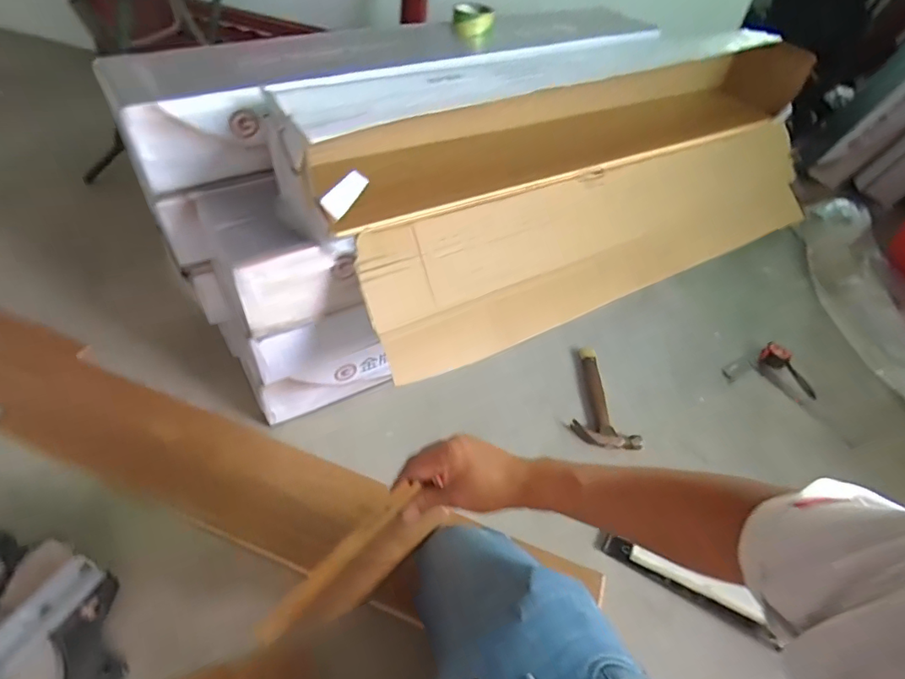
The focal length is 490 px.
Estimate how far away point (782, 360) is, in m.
1.238
